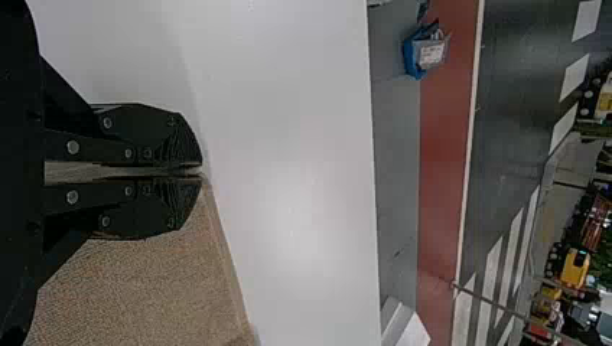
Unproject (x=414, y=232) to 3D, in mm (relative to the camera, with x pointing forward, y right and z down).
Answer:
(2400, 837, 471)

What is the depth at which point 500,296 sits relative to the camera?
524.7cm

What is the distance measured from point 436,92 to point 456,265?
2070mm

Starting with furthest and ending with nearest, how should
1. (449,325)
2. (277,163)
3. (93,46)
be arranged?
1. (449,325)
2. (277,163)
3. (93,46)

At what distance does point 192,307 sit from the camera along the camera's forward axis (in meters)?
0.269

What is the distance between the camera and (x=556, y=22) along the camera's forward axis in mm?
4006

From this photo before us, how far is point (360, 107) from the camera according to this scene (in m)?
0.343

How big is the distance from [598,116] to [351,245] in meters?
8.868

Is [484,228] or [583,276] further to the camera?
[583,276]

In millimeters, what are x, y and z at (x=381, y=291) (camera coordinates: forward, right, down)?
(2211, 536, 855)

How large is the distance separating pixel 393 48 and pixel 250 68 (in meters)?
1.658

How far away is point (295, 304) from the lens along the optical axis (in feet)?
1.155

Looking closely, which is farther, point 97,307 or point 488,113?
point 488,113

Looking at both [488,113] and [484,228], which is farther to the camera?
[484,228]

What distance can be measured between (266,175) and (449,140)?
255.9cm

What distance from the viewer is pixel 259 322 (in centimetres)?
32.4

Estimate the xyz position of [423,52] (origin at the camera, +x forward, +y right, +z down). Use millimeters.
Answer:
(1729, 653, -663)

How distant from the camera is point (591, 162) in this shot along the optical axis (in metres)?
7.645

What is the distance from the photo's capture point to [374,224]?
41.2 cm

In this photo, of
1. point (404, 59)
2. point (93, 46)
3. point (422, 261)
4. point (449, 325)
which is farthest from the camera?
point (449, 325)

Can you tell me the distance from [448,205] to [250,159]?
288.4 centimetres

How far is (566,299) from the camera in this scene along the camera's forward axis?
9.184 metres

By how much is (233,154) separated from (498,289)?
608.6cm
